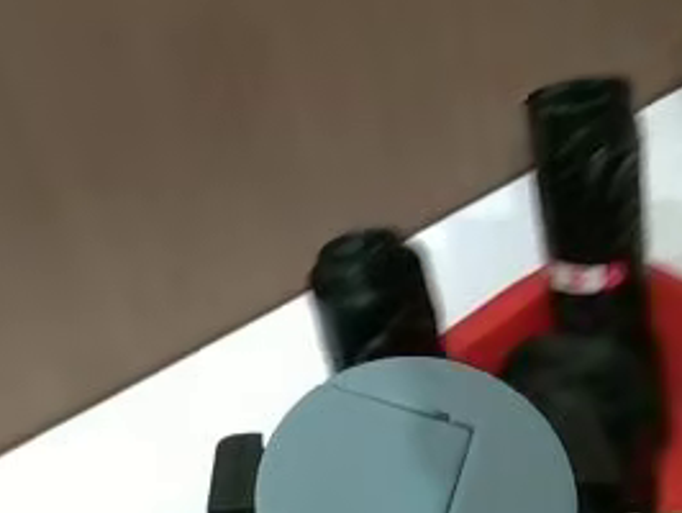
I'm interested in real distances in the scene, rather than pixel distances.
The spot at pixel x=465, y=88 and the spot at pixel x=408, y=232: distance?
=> Just about 9.6 centimetres.
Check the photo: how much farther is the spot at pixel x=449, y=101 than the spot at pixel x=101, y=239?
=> That's about 8.3 centimetres.
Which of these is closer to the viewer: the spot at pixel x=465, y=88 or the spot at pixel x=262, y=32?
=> The closer one is the spot at pixel x=262, y=32.
